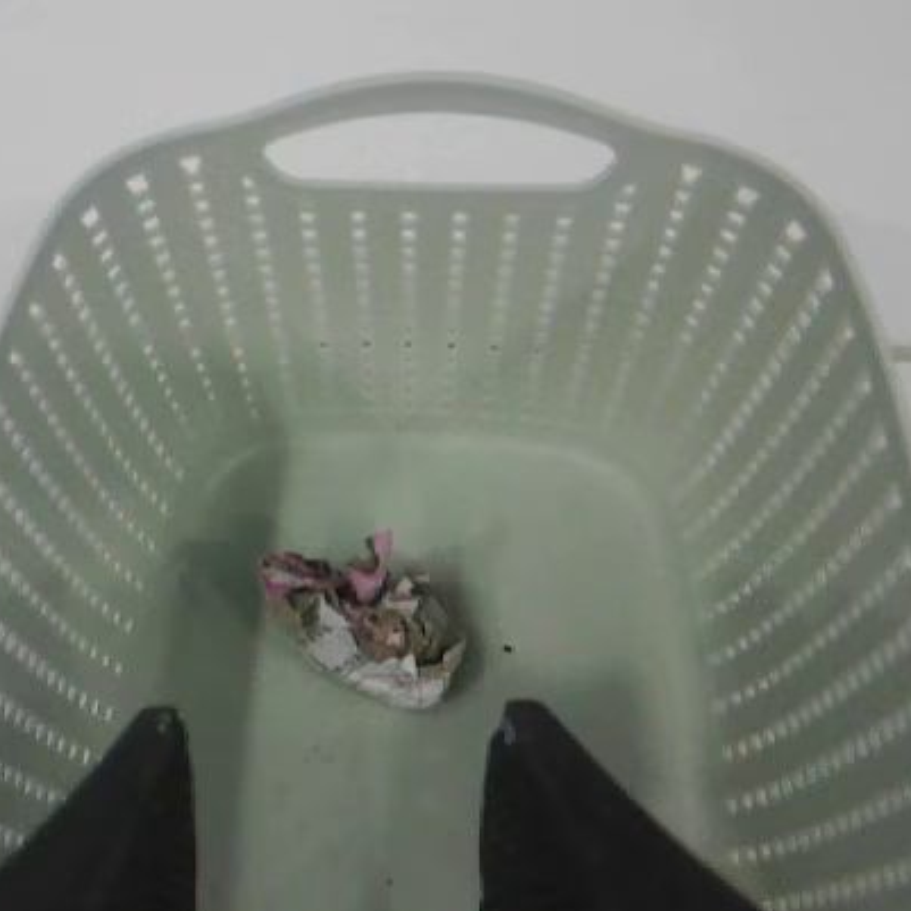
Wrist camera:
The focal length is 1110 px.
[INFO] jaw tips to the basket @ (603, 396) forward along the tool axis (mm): 149
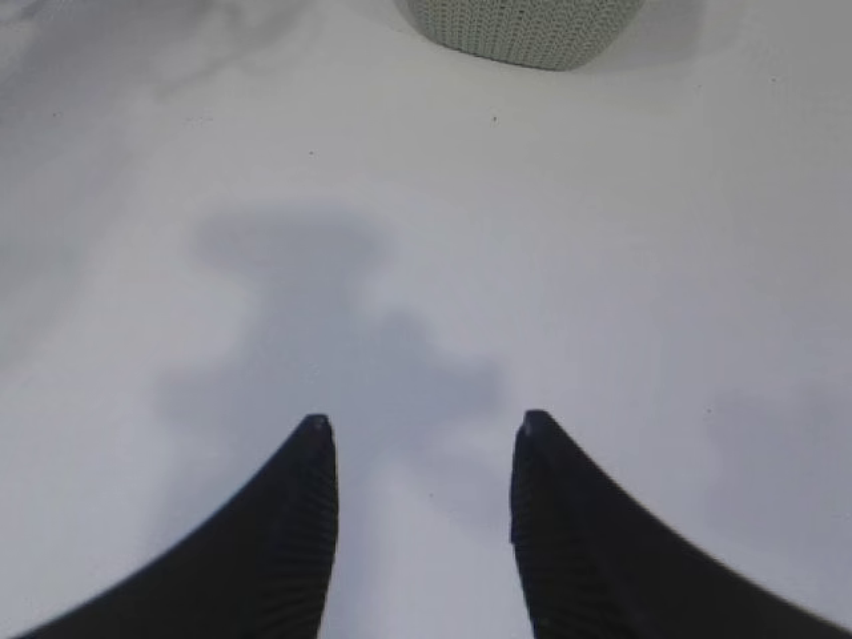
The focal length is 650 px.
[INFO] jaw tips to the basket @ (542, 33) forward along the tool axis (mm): 288
